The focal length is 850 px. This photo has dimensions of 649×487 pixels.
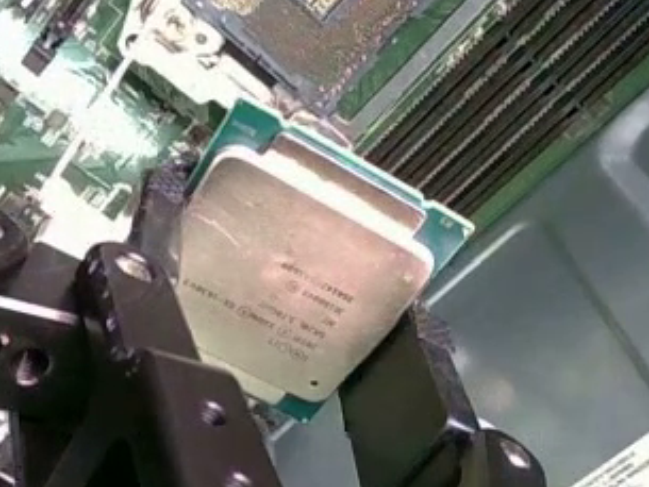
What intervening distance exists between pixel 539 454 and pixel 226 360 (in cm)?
8.8

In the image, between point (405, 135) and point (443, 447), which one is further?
point (405, 135)

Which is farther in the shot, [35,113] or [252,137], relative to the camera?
[35,113]

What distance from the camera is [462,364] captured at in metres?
0.245

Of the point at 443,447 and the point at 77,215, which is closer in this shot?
the point at 443,447

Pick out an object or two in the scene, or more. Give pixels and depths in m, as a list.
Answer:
- cpu [309, 256]: 0.146 m

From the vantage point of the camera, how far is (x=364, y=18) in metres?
0.234

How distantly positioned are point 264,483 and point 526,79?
0.625 feet

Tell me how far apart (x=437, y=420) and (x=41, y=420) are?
6.2cm

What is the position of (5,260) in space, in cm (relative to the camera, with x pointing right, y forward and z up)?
(-4.0, 10.2, -0.2)

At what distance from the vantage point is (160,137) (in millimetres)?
247

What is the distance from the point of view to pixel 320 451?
273 millimetres

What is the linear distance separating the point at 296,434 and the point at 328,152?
0.164 m

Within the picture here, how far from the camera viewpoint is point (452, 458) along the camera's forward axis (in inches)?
4.99

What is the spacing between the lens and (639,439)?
0.185 metres

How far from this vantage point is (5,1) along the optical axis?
219 mm

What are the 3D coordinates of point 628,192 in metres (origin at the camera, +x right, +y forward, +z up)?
(0.081, 0.239, 0.013)

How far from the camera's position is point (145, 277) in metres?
0.114
